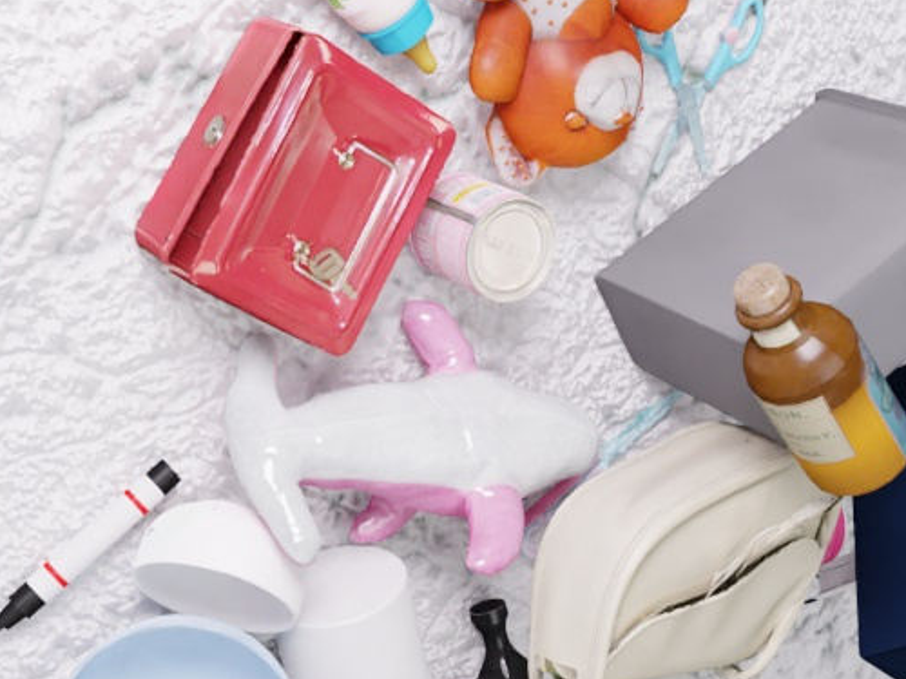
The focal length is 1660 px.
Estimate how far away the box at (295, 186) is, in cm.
94.9
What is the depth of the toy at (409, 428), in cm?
105.1
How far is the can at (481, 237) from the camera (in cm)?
102.5
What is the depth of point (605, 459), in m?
1.18
